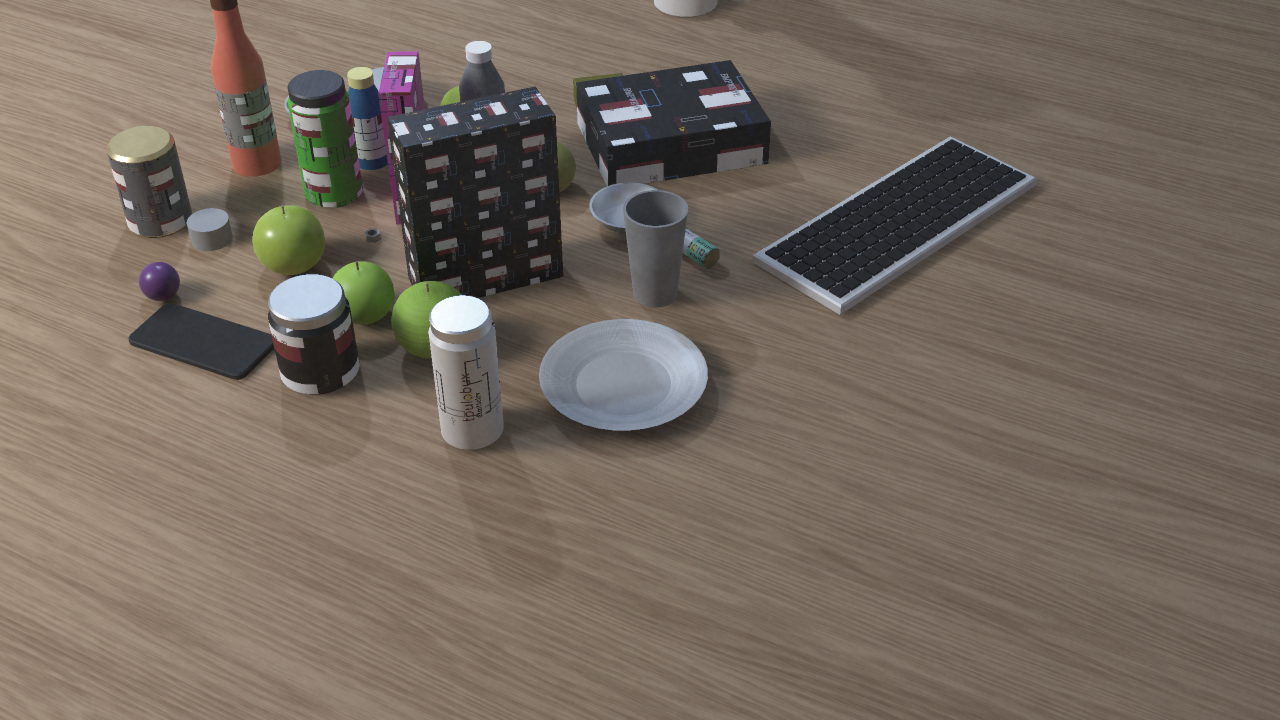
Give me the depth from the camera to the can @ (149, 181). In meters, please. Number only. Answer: 1.66
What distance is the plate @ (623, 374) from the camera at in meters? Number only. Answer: 1.52
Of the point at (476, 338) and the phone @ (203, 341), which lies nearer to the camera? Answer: point at (476, 338)
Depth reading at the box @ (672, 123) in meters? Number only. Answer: 1.78
